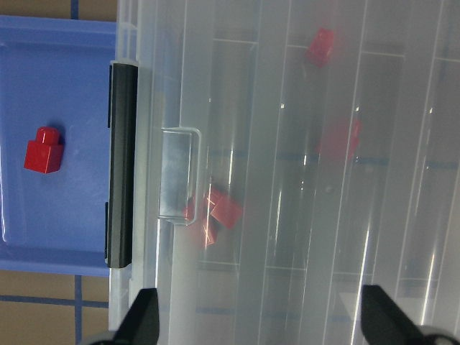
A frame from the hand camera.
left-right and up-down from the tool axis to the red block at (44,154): Left 25.5 centimetres / up 5.4 centimetres.
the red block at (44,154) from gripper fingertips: 38.0 centimetres.
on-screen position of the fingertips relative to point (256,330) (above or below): Above.
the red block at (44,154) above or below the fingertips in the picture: Above.
